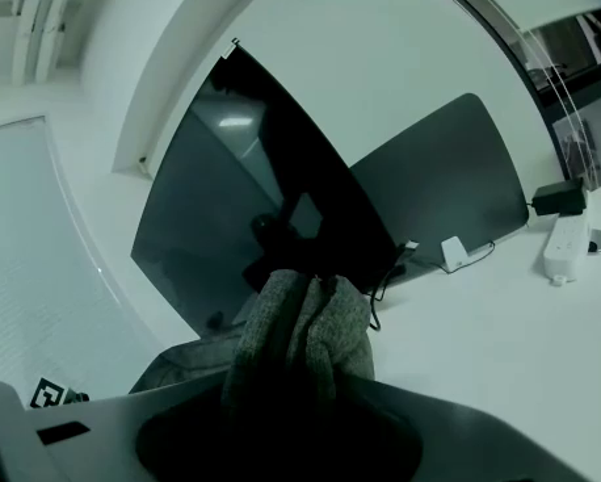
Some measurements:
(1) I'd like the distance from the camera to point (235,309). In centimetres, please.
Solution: That's 39.3cm.
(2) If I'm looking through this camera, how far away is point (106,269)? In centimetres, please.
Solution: Point (106,269) sits about 56.8cm away.
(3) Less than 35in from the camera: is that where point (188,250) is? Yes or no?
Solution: Yes.
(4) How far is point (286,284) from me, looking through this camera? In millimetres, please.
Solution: 100mm from the camera.
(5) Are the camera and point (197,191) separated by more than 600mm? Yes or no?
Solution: No.
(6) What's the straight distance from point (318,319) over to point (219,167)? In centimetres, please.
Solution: Somewhere around 25.7cm.
